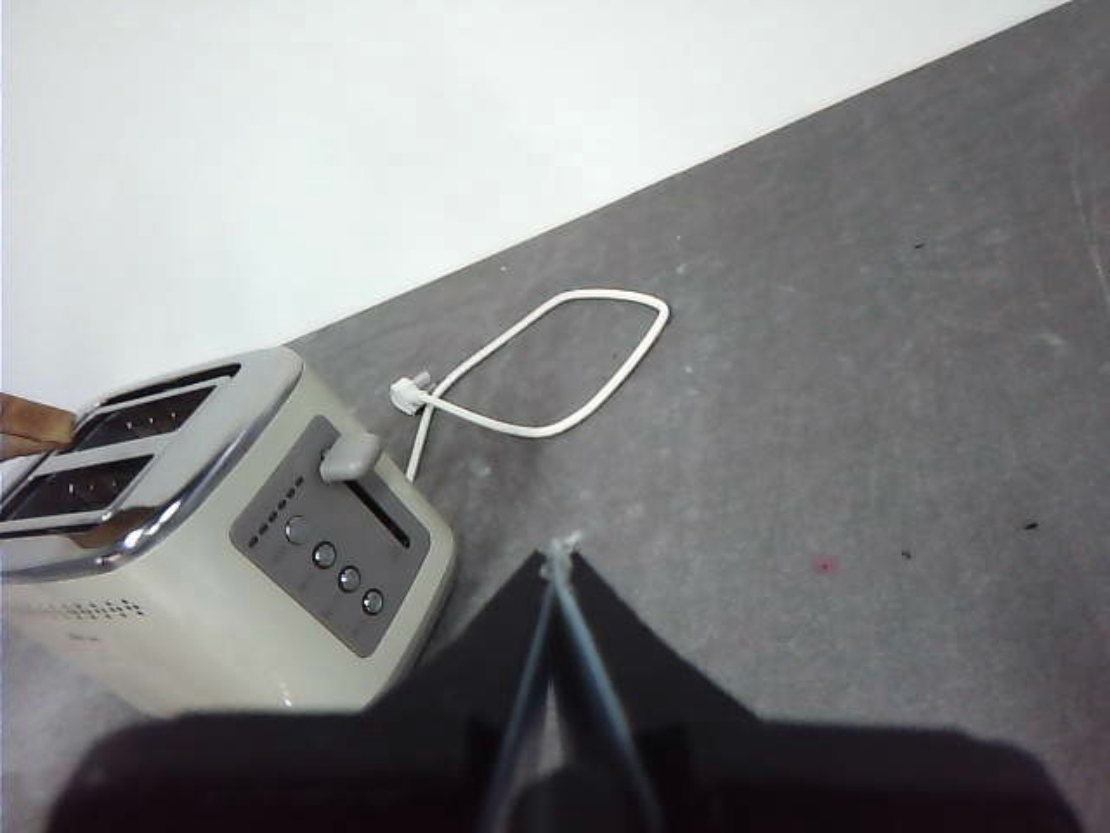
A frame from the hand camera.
Query: For the short grey lever button, is its width over 0.7 inches? Yes or no?
Result: Yes.
